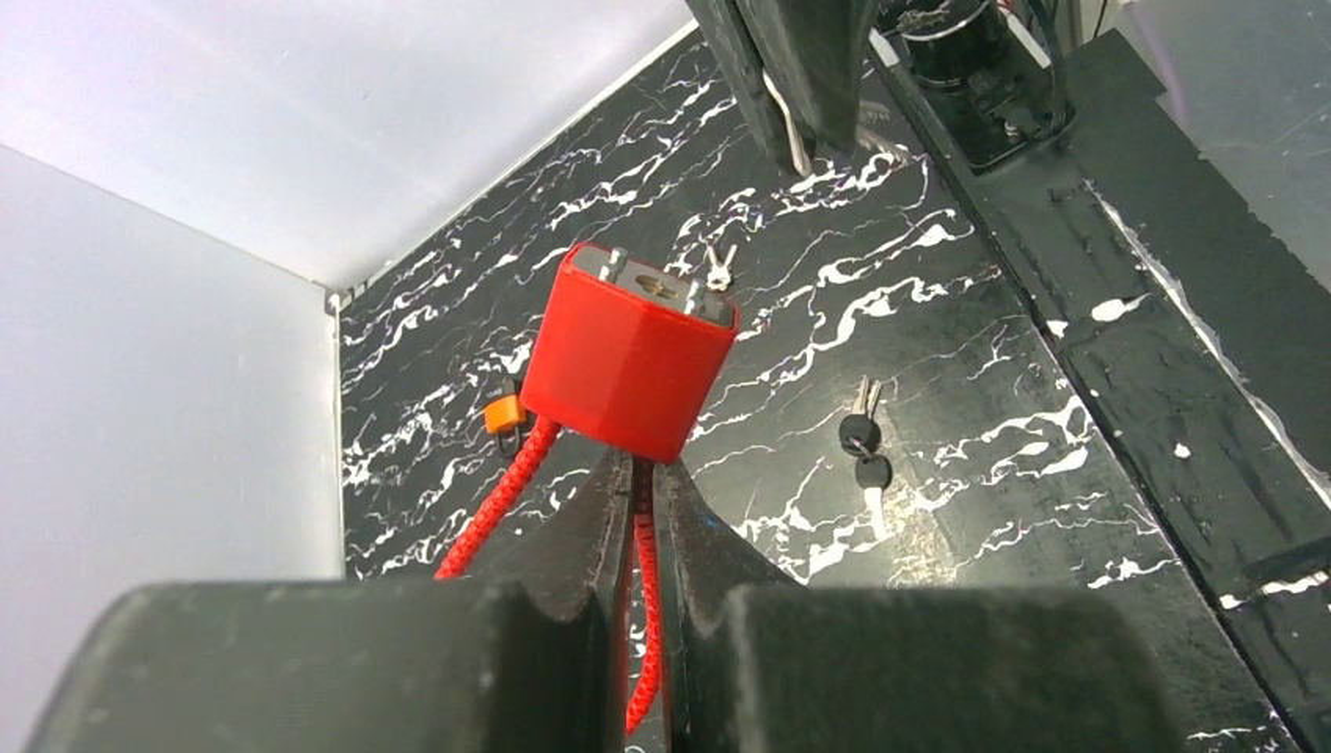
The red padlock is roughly 3 cm across.
